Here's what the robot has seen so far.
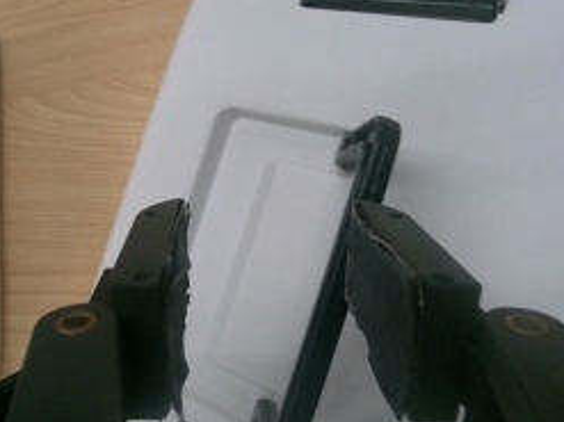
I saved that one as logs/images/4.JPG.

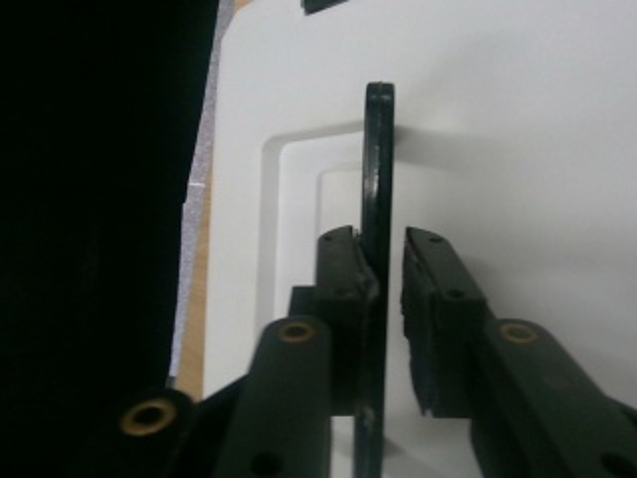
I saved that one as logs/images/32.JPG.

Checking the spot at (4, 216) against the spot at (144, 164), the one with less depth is the spot at (4, 216).
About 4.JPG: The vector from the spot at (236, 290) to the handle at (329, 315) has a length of 0.059 metres.
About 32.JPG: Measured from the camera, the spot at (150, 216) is 1.083 metres away.
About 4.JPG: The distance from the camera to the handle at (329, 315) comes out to 0.133 metres.
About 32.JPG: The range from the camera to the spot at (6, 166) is 0.860 metres.
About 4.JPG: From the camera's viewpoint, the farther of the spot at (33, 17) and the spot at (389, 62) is the spot at (33, 17).
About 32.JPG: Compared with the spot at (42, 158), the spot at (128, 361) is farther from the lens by 0.190 metres.
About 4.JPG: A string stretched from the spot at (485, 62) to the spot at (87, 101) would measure 0.195 metres.
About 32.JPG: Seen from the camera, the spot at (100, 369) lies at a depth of 1.036 metres.
